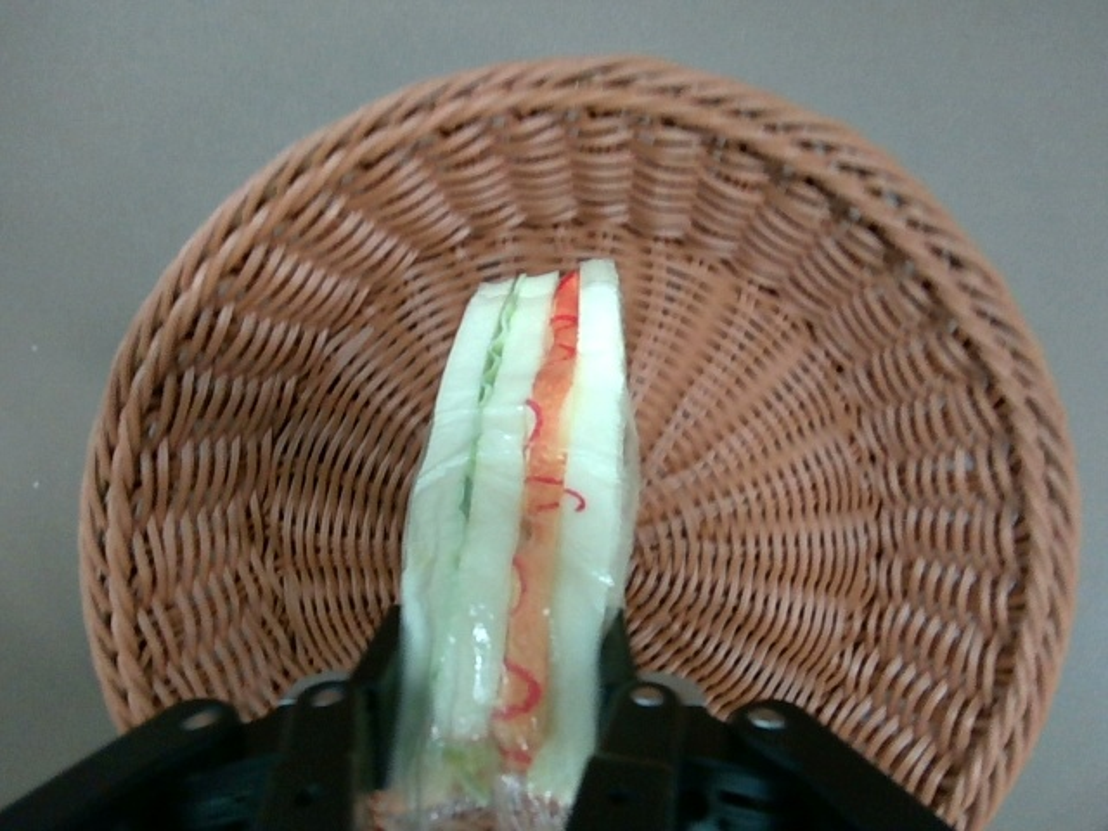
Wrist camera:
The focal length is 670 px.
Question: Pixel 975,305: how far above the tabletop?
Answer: 2.2 in

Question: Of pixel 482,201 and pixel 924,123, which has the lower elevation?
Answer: pixel 924,123

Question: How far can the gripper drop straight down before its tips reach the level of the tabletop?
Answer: 3.5 in

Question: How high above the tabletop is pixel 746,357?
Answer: 0.6 in

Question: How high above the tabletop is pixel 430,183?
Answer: 1.5 in

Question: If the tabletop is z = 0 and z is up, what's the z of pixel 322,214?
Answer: 1.8 in

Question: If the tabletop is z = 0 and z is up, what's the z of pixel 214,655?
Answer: 1.3 in

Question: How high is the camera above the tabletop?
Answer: 9.7 in

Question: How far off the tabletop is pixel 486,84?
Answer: 2.2 in

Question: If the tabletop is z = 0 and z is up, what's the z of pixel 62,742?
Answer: 0.0 in

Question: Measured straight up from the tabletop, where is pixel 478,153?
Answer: 1.7 in

